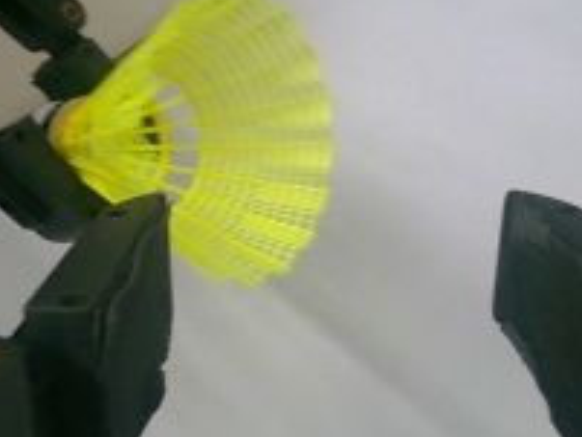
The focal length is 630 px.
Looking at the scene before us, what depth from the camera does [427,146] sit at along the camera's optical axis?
259 mm

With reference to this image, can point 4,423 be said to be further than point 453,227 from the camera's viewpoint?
No

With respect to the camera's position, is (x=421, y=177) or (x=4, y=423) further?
(x=421, y=177)

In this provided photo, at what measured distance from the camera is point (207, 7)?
0.153m

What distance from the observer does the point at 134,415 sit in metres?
0.078

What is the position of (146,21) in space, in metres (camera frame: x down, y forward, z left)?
(-0.102, 0.321, 0.075)

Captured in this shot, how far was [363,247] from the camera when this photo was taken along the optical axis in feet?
0.772

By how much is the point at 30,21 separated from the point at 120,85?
3.4 cm

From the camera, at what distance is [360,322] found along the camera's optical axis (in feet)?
0.714

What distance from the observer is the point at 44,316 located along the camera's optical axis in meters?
0.068

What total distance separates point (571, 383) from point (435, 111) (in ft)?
0.662

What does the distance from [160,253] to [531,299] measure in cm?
5.4

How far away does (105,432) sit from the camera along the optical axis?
0.227 ft

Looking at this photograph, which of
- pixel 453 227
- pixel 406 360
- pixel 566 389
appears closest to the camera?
pixel 566 389

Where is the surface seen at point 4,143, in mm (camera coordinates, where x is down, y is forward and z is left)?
(-18, 144, 66)

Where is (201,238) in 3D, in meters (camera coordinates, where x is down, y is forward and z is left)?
(0.005, 0.164, 0.023)

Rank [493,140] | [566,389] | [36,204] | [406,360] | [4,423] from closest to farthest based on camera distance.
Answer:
1. [4,423]
2. [566,389]
3. [36,204]
4. [406,360]
5. [493,140]

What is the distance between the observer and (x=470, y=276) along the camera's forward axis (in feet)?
0.726

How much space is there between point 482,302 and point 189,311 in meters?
0.103

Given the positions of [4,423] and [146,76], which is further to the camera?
[146,76]

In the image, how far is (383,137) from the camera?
26.6 centimetres

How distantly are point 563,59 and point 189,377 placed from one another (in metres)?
0.207

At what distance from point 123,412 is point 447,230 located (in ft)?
0.587
